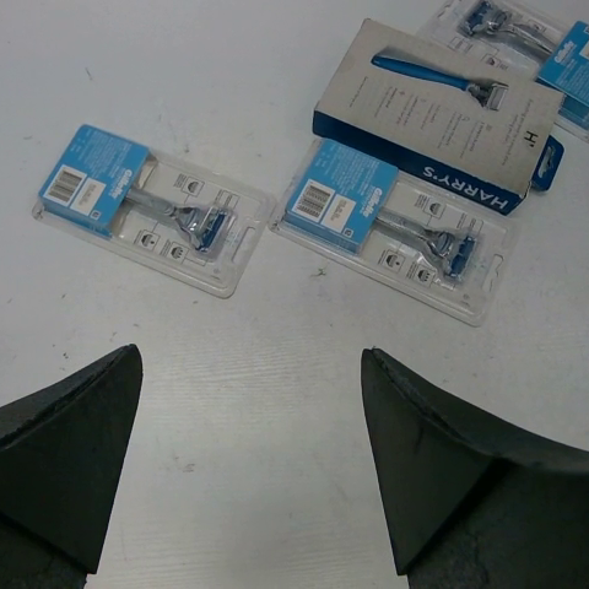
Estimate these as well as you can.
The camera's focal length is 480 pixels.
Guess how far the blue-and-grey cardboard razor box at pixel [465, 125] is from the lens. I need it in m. 0.400 m.
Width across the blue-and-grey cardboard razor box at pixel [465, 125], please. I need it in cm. 11.5 cm.
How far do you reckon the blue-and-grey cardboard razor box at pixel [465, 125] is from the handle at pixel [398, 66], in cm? 8.0 cm.
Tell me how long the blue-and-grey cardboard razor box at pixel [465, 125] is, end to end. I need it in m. 0.210 m.
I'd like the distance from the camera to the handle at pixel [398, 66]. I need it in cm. 41.8 cm.
